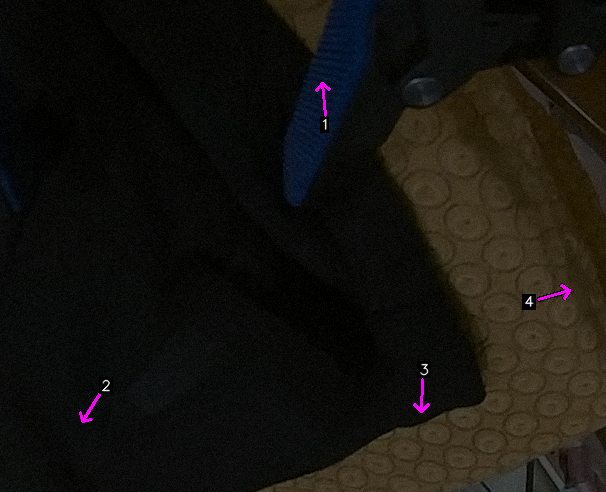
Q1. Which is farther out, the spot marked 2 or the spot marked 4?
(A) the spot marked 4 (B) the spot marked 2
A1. (B)

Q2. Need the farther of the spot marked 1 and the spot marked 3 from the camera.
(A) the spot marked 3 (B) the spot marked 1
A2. (A)

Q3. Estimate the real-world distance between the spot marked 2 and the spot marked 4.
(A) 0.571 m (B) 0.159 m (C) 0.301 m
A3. (B)

